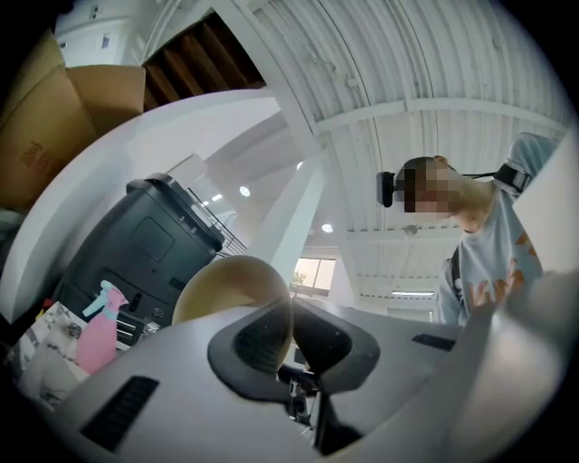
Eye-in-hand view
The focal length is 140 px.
Q1. distance camera the surface at x=411, y=264
I need it in m. Roughly is fine. Answer in a sentence.
A1. Relative to the camera, the surface at x=411, y=264 sits at a depth of 2.5 meters.

Q2. What is the depth value of the surface at x=359, y=246? I need it in m. Roughly is fine. Answer in a sentence.
A2. From the lens, the surface at x=359, y=246 is about 2.8 meters away.

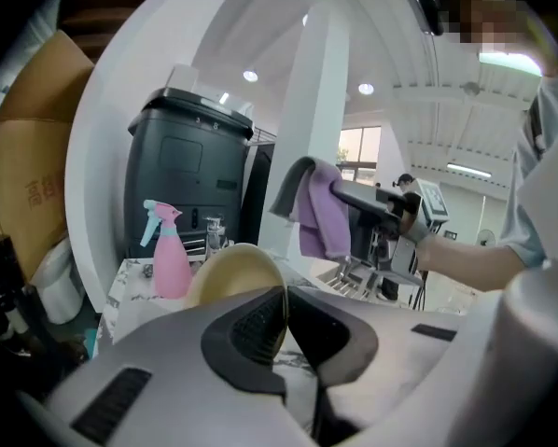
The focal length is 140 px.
Q3. distance camera the dark bin at x=188, y=180
I need it in m. Roughly is fine. Answer in a sentence.
A3. Relative to the camera, the dark bin at x=188, y=180 sits at a depth of 0.5 meters.

Q4. What is the depth value of the spray bottle at x=171, y=253? I need it in m. Roughly is fine. Answer in a sentence.
A4. From the lens, the spray bottle at x=171, y=253 is about 0.2 meters away.

